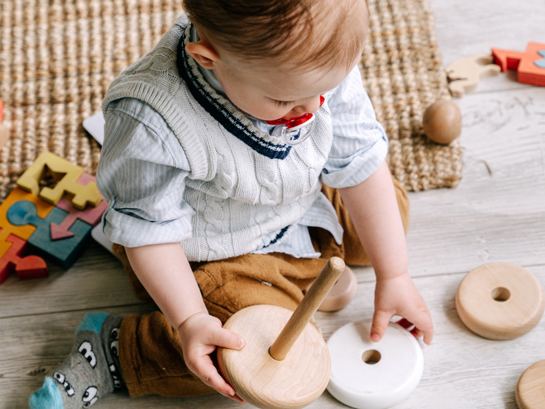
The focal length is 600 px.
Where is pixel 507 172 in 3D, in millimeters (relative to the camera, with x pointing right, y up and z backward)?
(344, 47, -868)

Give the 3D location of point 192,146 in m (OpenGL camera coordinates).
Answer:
(-0.07, 0.05, -0.54)

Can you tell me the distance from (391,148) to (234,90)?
1.48 feet

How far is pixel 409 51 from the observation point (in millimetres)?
980

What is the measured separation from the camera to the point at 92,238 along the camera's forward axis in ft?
2.72

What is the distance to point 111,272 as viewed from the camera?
0.81 m

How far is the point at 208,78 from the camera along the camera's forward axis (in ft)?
1.73

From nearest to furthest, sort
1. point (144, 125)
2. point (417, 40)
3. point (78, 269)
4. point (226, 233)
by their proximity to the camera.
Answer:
point (144, 125) < point (226, 233) < point (78, 269) < point (417, 40)

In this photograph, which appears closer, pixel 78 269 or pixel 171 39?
pixel 171 39

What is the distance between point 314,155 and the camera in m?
0.62

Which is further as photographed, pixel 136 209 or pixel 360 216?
pixel 360 216

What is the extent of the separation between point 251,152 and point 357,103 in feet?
0.45

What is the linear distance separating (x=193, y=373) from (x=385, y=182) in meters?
0.30

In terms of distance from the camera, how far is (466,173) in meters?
0.87

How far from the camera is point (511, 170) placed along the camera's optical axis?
2.85ft

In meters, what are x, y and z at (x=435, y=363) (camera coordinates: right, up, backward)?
(0.19, -0.19, -0.70)

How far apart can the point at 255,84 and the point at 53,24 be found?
2.33 ft

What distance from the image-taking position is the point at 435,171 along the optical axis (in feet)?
2.82

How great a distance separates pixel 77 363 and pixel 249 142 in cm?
32

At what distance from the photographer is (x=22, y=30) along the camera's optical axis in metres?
1.03

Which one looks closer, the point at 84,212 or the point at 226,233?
the point at 226,233

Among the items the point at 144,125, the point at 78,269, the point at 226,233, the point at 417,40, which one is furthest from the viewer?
the point at 417,40

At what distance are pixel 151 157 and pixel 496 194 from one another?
54 centimetres
